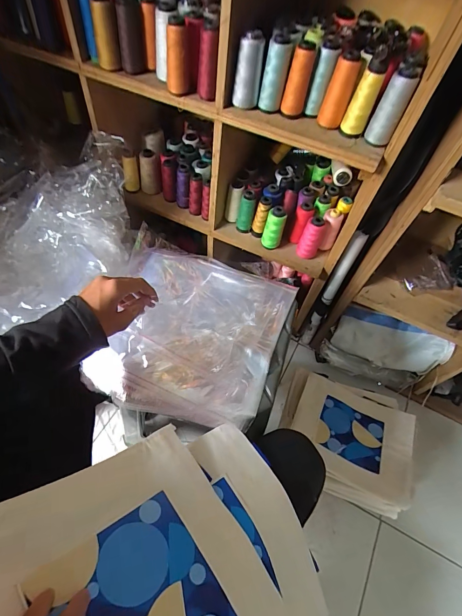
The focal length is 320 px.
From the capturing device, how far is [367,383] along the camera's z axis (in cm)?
105.9

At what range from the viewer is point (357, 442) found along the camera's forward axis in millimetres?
765

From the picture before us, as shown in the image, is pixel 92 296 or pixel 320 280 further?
pixel 320 280

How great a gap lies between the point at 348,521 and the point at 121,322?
87.2cm

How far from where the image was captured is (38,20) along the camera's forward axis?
0.807 m

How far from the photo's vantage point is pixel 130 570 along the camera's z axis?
29.0 centimetres

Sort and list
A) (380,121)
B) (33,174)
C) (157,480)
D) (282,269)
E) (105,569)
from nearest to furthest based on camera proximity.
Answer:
(105,569) → (157,480) → (380,121) → (33,174) → (282,269)

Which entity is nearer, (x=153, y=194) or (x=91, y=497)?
(x=91, y=497)

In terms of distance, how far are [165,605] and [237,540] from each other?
9.4 centimetres

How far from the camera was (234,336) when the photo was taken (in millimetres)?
539

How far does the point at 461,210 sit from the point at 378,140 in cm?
19.5

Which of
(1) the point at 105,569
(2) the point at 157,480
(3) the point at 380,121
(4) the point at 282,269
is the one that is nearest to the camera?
(1) the point at 105,569

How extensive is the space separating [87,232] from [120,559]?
2.228ft

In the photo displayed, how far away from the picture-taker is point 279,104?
648mm

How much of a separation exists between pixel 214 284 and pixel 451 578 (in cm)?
98.5

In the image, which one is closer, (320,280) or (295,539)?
(295,539)

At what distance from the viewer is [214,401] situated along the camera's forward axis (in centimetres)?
48.1

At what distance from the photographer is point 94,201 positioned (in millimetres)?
766

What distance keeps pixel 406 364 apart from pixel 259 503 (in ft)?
2.567

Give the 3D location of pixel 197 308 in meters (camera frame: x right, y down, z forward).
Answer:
(-0.072, 0.003, 0.663)

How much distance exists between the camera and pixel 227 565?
319 millimetres

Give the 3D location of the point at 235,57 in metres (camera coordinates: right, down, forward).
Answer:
(0.006, -0.443, 0.601)

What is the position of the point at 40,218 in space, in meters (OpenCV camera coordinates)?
(-0.465, -0.216, 0.766)
